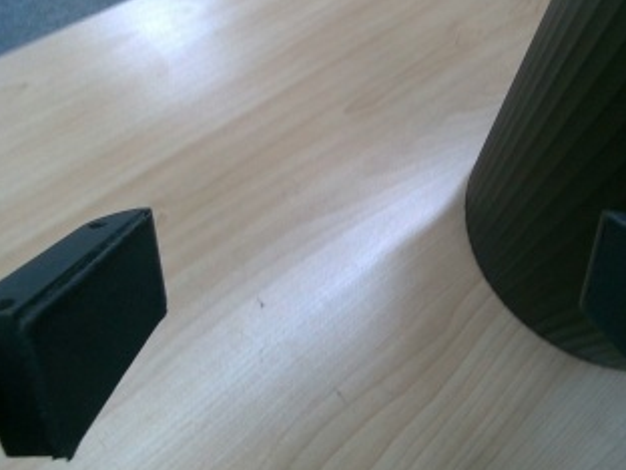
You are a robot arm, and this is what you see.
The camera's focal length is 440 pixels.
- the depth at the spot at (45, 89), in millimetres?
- 349 mm.
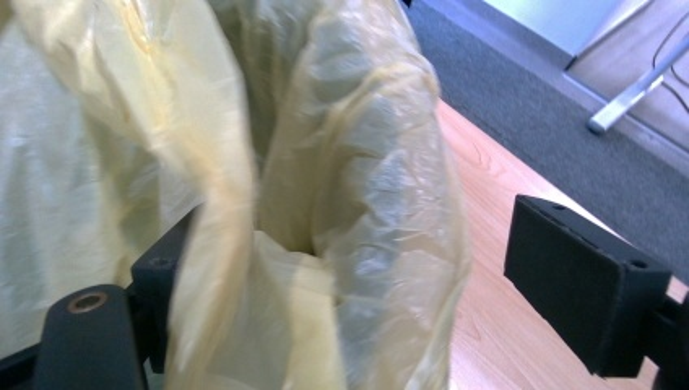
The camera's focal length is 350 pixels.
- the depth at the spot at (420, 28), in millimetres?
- 1618 mm.
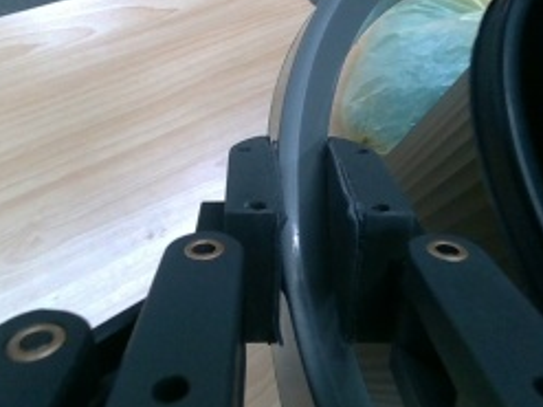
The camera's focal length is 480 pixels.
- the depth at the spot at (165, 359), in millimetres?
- 57 mm.
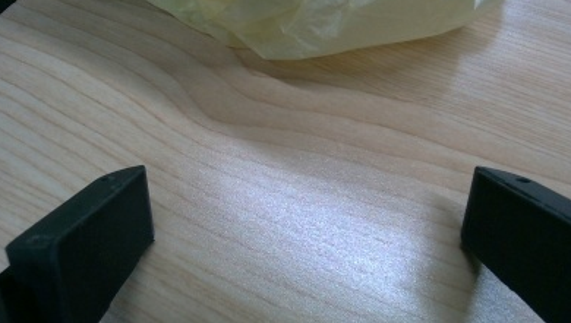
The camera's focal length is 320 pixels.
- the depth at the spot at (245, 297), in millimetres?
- 90 mm.
